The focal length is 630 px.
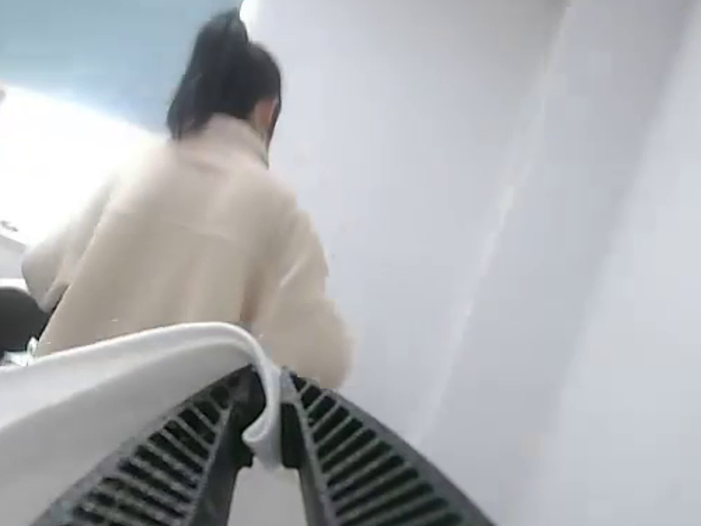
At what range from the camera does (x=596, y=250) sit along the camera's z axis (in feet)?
5.020

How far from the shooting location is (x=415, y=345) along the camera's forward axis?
1.805 m

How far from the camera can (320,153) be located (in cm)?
186.3

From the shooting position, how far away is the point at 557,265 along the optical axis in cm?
160.1

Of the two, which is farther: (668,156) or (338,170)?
(338,170)

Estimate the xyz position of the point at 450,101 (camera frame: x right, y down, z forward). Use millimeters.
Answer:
(285, -460, 1846)

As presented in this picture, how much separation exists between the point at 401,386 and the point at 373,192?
55.8 cm

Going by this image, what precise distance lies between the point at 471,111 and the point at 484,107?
3.6 centimetres

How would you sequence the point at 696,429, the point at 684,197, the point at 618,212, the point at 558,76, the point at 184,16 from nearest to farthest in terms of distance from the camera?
the point at 696,429, the point at 684,197, the point at 618,212, the point at 558,76, the point at 184,16

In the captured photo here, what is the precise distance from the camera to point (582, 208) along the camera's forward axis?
1.594 m

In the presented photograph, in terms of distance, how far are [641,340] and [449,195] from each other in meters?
0.693

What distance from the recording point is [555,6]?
1.840m

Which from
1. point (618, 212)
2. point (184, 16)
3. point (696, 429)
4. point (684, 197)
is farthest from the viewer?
point (184, 16)

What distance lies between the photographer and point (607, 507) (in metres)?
1.227

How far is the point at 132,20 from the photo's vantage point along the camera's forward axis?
2.295 m

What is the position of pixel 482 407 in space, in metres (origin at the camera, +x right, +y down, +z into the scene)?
(0.340, 0.373, 1.663)

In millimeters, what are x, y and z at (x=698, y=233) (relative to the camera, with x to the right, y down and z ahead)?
(658, -55, 1254)

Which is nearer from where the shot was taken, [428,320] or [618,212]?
[618,212]

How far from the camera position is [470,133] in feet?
6.014

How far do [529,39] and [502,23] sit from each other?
0.294ft

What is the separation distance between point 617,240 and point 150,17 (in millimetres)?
1766

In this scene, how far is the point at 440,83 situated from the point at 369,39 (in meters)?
0.247

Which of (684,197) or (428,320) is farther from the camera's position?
(428,320)
